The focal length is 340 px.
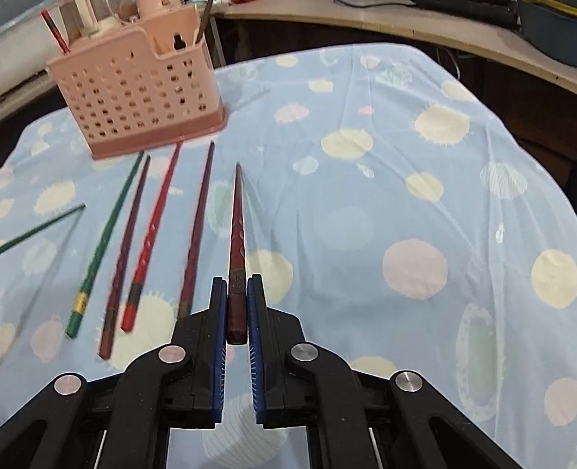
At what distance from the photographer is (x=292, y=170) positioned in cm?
30.6

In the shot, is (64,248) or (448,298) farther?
(64,248)

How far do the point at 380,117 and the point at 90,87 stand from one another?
331 mm

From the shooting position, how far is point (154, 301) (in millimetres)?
228

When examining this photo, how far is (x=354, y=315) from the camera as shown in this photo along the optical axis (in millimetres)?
205

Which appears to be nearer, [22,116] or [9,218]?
[9,218]

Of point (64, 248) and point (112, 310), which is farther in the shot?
point (64, 248)

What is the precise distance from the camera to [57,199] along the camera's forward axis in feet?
1.09

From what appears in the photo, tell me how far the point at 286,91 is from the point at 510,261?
0.34 meters

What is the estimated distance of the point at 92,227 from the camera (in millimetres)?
291

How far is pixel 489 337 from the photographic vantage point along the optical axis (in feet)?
0.57

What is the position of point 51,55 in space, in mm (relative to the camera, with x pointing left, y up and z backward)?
(594, 455, -616)

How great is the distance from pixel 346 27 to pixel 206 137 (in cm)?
49.7

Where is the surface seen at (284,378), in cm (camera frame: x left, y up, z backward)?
(0.0, -3.2, -7.1)

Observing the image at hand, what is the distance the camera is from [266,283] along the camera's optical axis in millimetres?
230

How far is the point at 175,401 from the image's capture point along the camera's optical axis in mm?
62

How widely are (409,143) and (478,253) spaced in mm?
138
